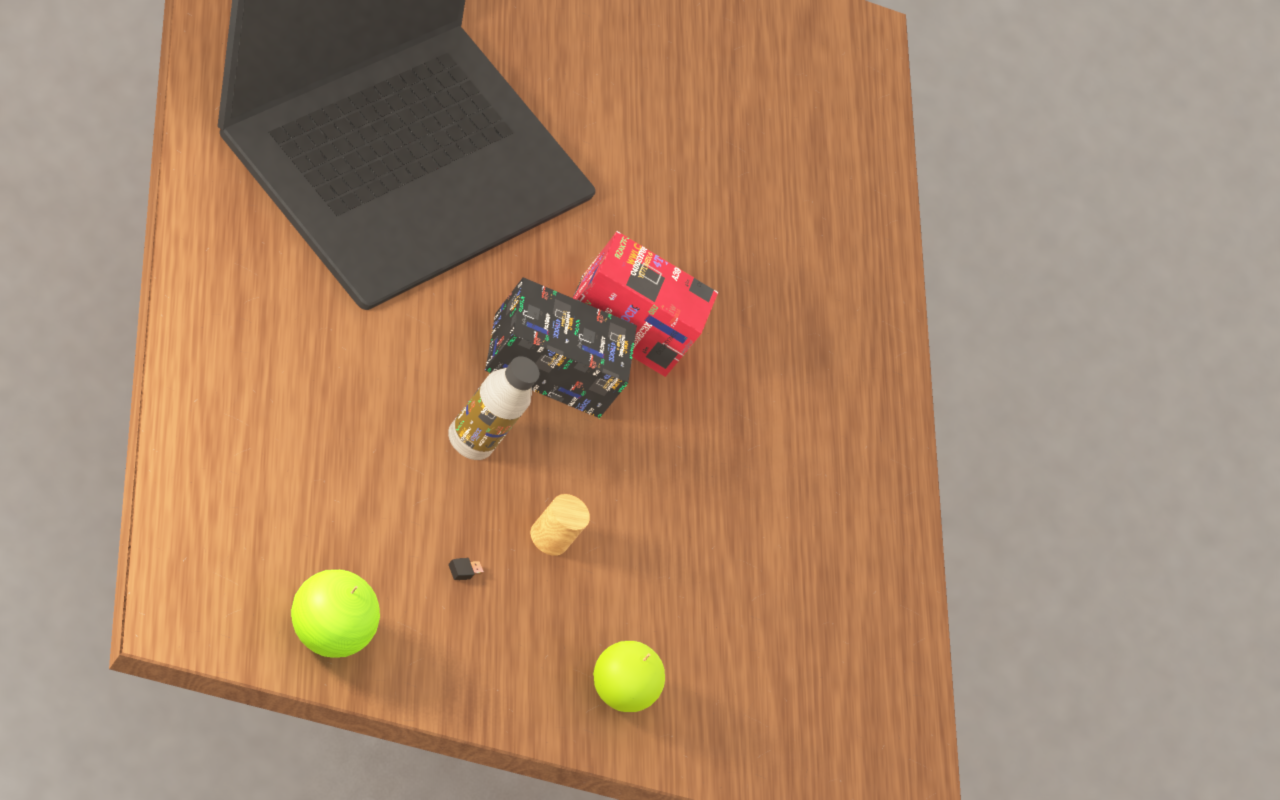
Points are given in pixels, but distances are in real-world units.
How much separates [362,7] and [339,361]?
39.4 cm

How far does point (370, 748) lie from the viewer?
438.0cm

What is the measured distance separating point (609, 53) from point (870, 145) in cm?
31.9

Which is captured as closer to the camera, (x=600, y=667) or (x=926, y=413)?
(x=600, y=667)

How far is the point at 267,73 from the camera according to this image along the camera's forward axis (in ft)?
12.862

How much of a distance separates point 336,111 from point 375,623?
637mm

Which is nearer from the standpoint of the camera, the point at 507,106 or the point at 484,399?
the point at 484,399

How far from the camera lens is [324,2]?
3937 mm

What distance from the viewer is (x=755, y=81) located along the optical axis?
14.203 feet

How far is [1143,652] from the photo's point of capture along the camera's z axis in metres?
5.025

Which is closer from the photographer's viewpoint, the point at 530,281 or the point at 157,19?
the point at 530,281

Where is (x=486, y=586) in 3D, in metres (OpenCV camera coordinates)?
(-0.145, 0.176, 3.753)

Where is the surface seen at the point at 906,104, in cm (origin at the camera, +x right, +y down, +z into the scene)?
(29.6, -32.9, 442.4)

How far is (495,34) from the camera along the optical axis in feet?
13.718

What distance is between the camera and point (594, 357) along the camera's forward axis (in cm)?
389.3

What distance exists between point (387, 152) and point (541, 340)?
0.275 metres

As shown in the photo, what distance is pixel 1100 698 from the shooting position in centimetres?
494.4
